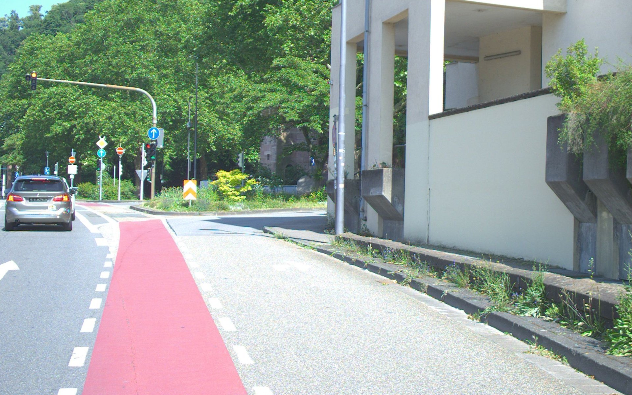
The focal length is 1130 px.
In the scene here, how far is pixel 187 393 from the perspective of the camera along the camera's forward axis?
8140mm

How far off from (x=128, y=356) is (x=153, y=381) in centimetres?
122

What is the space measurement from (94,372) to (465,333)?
4.03 m

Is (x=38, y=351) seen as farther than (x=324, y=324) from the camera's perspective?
No

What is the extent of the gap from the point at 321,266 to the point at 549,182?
13.7 feet

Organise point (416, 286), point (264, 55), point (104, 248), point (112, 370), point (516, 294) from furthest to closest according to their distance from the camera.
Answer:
1. point (264, 55)
2. point (104, 248)
3. point (416, 286)
4. point (516, 294)
5. point (112, 370)

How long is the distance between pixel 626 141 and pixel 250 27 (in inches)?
2071

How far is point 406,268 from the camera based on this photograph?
18.3 metres

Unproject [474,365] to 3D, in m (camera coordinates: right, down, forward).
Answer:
(1.33, 1.42, 9.33)

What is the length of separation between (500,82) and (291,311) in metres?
18.2

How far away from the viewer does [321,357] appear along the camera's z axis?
9817 millimetres

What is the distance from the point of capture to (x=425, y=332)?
37.2ft

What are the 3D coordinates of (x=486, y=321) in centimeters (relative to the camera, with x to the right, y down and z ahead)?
(187, 139, 1229)

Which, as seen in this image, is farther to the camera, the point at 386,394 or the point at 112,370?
the point at 112,370

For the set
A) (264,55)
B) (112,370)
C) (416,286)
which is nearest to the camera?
(112,370)

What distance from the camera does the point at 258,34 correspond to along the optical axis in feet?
227

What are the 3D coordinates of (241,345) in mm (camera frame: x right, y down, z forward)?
(-670, 1391, 10368)

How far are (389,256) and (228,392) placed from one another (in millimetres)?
11836

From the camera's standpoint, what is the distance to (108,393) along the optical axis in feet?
26.9

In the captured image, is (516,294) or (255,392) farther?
(516,294)

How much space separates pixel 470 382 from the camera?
8.60 meters

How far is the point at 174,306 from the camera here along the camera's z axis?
13.5 meters

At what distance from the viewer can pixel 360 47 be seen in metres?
31.3
